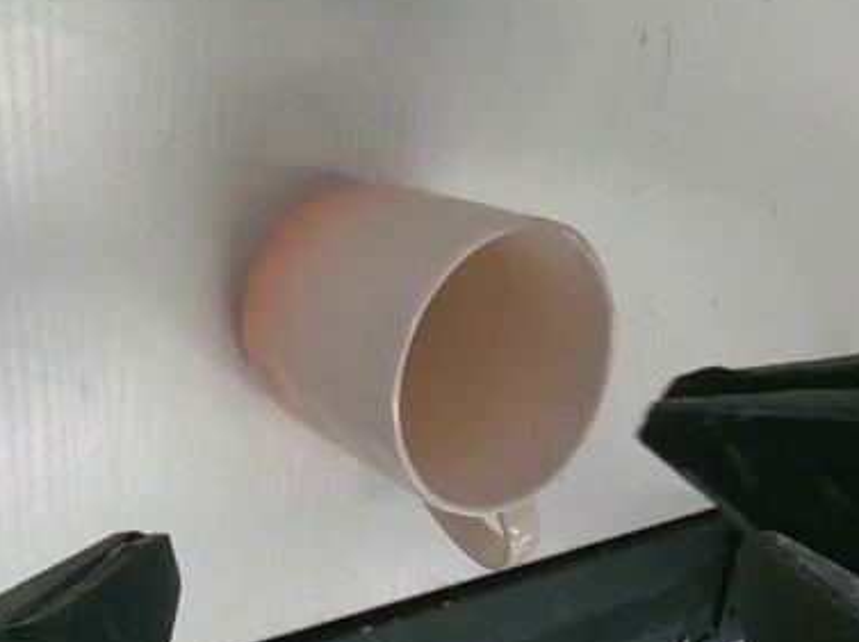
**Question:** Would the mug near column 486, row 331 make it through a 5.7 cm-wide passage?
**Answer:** Nope.

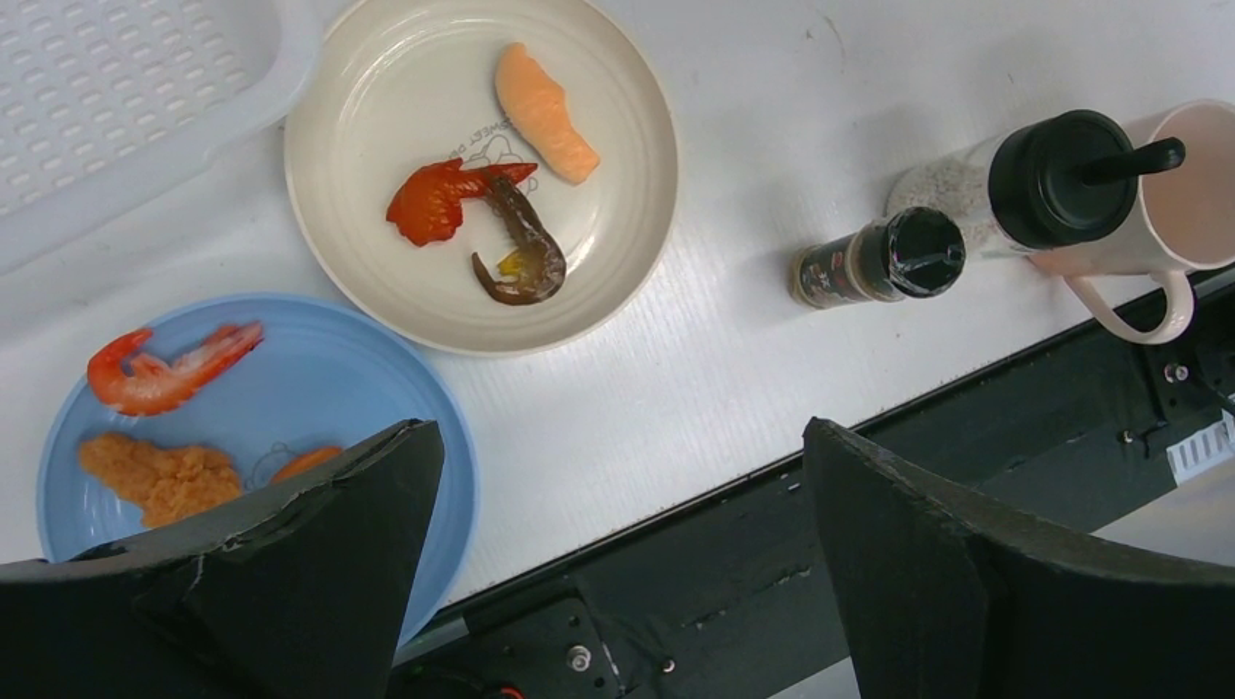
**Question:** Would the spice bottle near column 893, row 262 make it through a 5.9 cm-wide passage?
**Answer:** Yep.

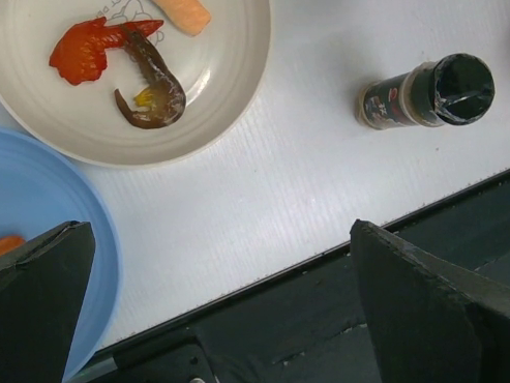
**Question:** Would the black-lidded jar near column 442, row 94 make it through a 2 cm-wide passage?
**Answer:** Nope.

